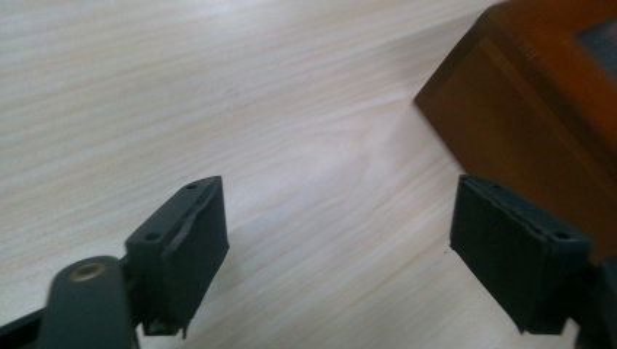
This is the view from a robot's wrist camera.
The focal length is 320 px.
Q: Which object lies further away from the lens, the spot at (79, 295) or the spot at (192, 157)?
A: the spot at (192, 157)
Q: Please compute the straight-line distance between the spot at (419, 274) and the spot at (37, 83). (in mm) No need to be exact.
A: 187 millimetres
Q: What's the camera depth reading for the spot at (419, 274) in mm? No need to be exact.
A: 135 millimetres
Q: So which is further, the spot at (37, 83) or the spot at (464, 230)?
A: the spot at (37, 83)
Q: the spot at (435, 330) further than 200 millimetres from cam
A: nope
